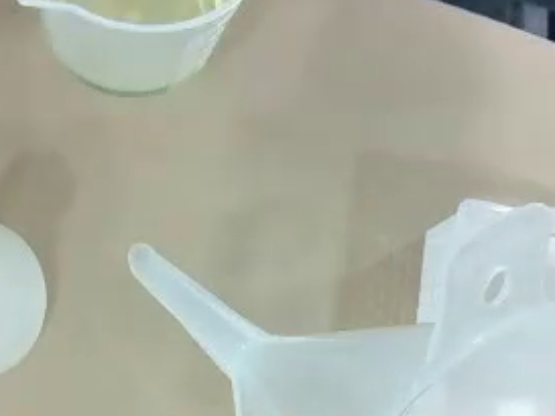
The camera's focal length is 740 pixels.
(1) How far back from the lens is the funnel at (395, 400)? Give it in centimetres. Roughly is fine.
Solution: I'd say 11 cm.
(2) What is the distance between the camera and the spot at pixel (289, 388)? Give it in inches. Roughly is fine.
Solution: Estimated at 6 in.
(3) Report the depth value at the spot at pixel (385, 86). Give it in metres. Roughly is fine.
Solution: About 0.54 m from the camera.
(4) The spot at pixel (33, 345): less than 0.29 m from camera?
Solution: No.
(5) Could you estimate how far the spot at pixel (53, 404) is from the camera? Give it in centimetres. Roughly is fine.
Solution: It's roughly 45 cm from the lens.
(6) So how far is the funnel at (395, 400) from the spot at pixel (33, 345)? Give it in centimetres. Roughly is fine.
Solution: Roughly 39 cm in a straight line.
